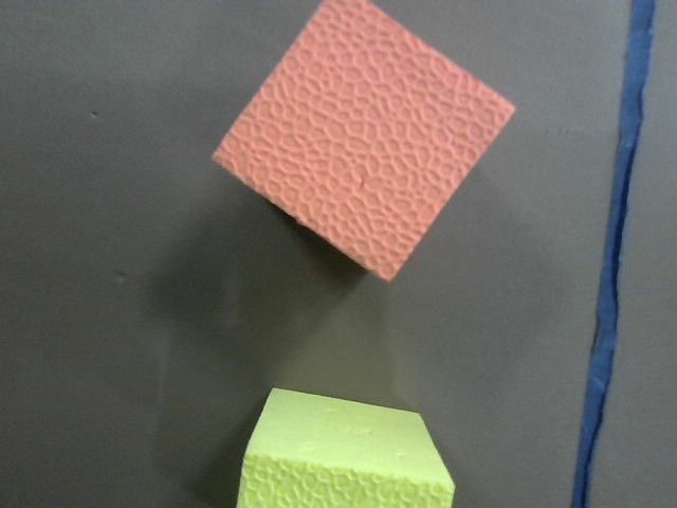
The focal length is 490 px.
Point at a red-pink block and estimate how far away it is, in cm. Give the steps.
Position in the image: (365, 127)
Edges: (298, 221), (427, 44)
Span in the image = sqrt((427 - 298)^2 + (221 - 44)^2) = 219 px
Real span: about 5.8 cm
Depth = focal length * real span / span in the image = 490 * 5.8 / 219 = 13.0 cm
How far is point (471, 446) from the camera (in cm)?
19.9
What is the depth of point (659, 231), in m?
0.197
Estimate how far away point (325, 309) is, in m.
0.199
